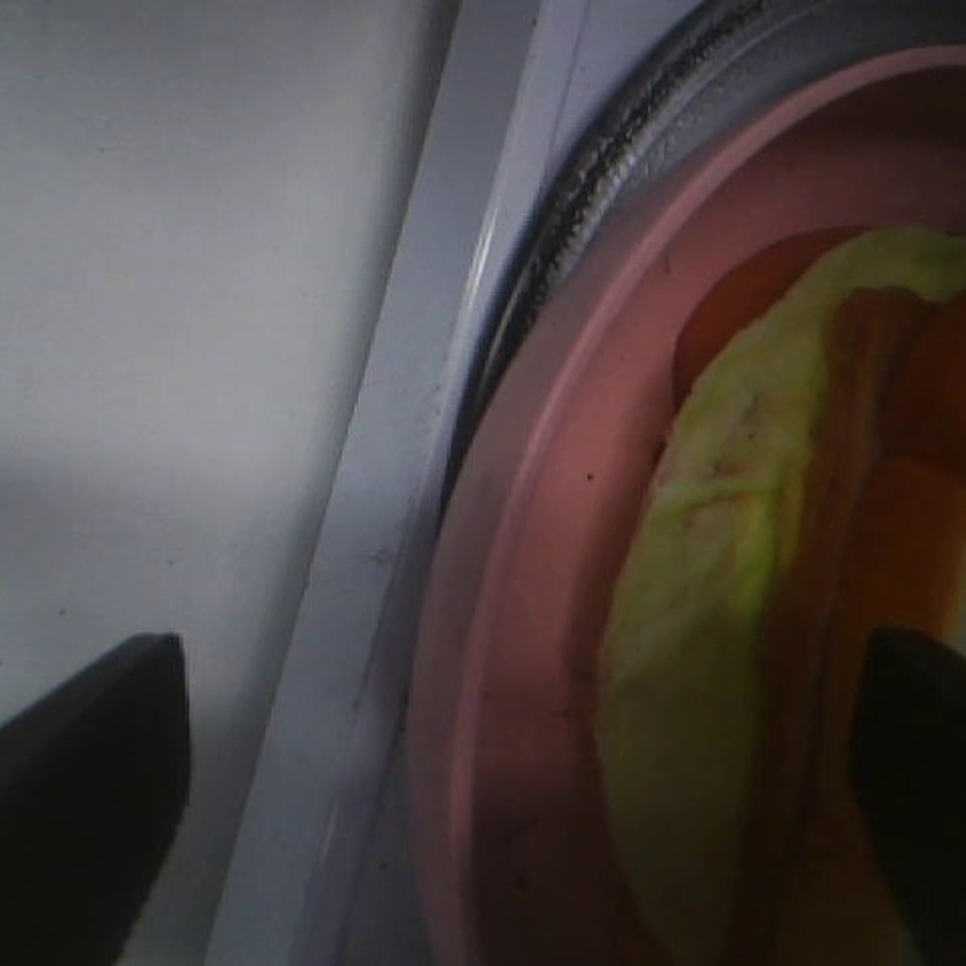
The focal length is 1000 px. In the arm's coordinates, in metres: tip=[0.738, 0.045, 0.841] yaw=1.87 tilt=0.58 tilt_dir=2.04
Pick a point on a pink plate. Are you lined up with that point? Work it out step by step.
Pink plate: at (958, 139)
Going straight down, the gripper lands at: (471, 663)
Error right in the image ≈ 0.117 m
Error up in the image ≈ 0.067 m
Image right, in the arm's axes = (cos(yaw), sin(yaw)) = (cos(1.87), sin(1.87)) = (-0.295, 0.956)
Image up, in the arm's axes = (-sin(yaw), cos(yaw)) = (-0.956, -0.295)
Move = error right · image right + error up · image up = 0.117 · (-0.295, 0.956) + 0.067 · (-0.956, -0.295) = (-0.099, 0.092) m
New position = tip + move = (0.738, 0.045) + (-0.099, 0.092) = (0.639, 0.137) m
Length of the move = √((-0.099)² + 0.092²) = 0.135 m
Lined up (within 0.02 m)? 0.135 ≥ 0.02, so no
